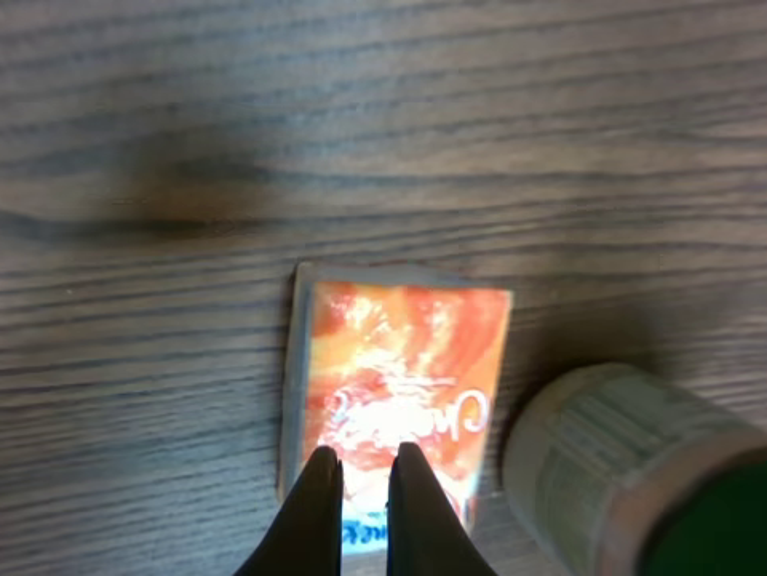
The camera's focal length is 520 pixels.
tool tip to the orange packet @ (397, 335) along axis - 4 centimetres
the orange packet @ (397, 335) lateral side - right
